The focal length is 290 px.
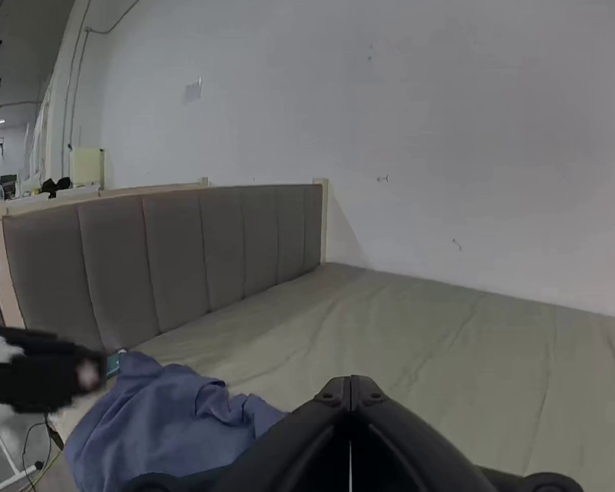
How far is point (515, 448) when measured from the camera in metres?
0.28

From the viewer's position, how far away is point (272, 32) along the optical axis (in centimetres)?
126.6

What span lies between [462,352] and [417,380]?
6.50 inches

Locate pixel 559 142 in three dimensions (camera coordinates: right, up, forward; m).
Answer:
(0.870, 0.393, 0.699)

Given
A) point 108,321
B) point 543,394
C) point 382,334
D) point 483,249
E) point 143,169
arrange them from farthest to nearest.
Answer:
point 143,169 → point 483,249 → point 382,334 → point 108,321 → point 543,394

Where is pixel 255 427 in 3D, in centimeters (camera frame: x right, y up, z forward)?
(-8.6, -26.9, 37.0)

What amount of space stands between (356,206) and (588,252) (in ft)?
3.18

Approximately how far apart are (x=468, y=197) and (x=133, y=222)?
106.1cm

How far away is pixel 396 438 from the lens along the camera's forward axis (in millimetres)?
63

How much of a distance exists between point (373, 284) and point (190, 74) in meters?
1.80

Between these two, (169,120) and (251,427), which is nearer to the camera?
(251,427)

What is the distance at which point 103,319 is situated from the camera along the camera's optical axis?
52.8cm

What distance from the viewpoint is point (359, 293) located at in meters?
0.94

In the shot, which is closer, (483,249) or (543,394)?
(543,394)

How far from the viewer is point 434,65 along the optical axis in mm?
901

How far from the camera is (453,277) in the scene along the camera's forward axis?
102.2 cm

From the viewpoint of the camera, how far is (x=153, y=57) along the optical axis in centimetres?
191.0

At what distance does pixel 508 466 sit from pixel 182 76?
2.42 metres

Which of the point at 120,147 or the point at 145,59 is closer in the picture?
the point at 145,59

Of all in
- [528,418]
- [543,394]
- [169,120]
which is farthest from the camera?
[169,120]

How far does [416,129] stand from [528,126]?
433 mm

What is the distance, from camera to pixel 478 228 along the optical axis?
0.94m

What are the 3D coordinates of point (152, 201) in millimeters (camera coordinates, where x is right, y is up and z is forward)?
(-366, 106, 612)
